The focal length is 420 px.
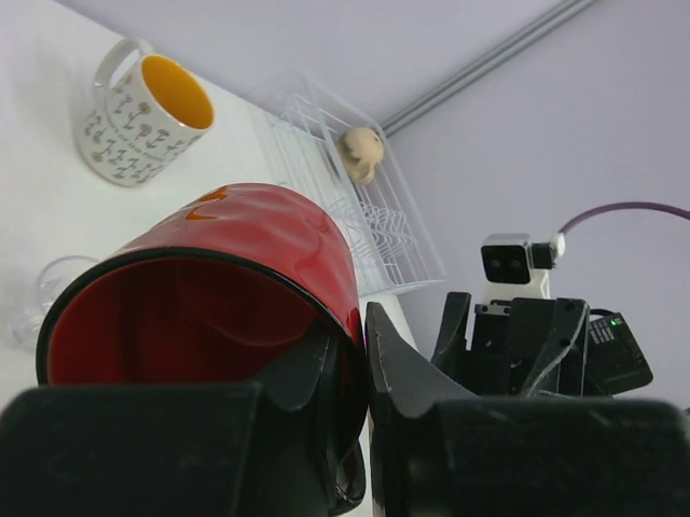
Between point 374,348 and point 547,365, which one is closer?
point 374,348

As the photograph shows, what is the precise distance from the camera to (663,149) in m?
0.749

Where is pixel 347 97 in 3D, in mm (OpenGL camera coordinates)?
(-6, 336, -872)

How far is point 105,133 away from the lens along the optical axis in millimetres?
410

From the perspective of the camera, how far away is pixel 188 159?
56.5 centimetres

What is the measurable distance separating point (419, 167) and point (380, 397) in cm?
96.0

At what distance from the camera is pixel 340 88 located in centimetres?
83.8

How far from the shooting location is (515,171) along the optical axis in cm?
87.6

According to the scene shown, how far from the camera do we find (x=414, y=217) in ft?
3.191

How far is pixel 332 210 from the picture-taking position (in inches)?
33.45

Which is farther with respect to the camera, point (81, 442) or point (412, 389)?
point (412, 389)

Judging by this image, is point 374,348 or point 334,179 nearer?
point 374,348

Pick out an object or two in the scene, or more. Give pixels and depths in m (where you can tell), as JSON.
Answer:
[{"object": "speckled mug", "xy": [140, 109], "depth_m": 0.388}, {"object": "rack", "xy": [323, 140]}]

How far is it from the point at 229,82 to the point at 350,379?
0.725 metres

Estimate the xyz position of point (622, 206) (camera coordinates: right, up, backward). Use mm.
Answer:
(506, 98, -776)

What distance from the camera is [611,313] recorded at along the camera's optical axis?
1.293 ft

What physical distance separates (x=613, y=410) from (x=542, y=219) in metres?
0.897
